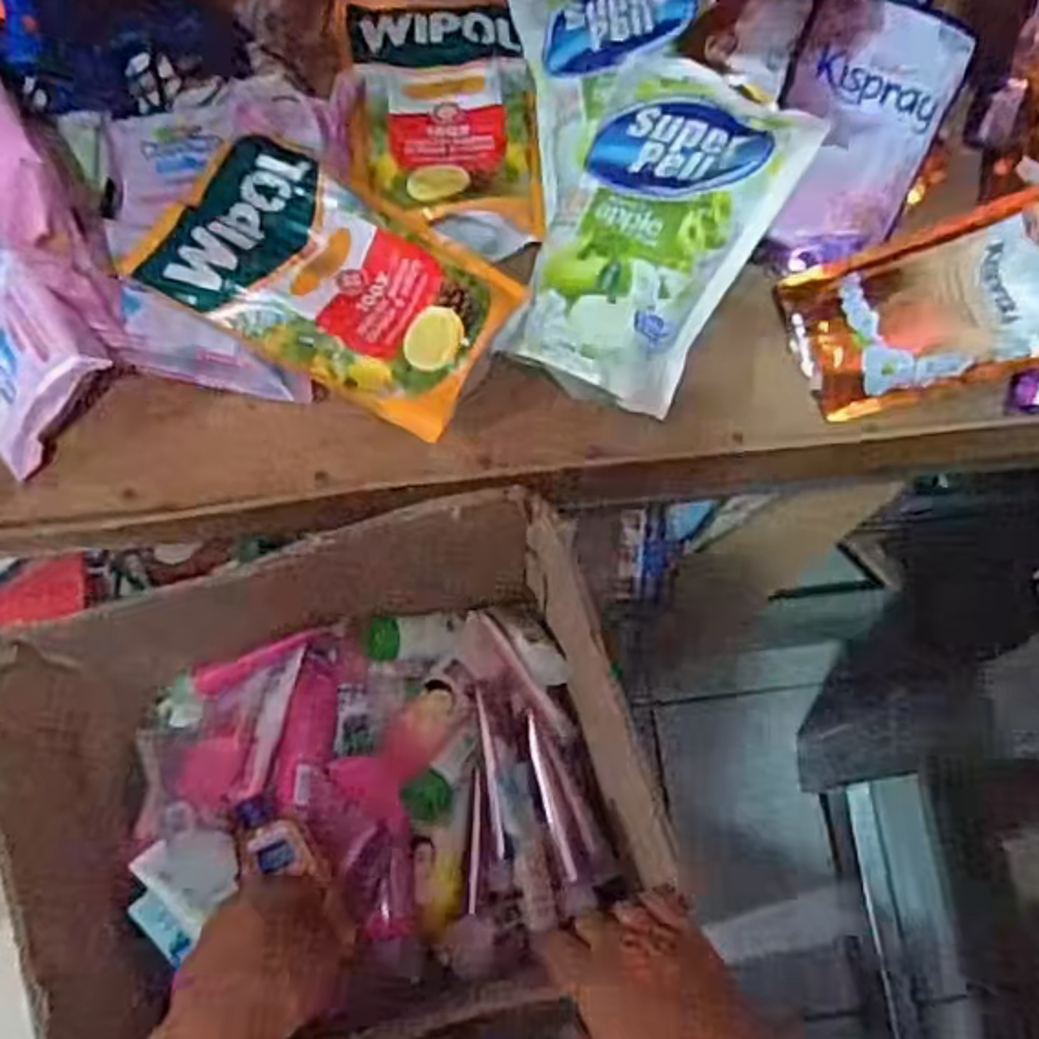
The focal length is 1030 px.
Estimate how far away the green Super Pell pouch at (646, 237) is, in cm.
64.8
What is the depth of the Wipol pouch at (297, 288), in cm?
65.5
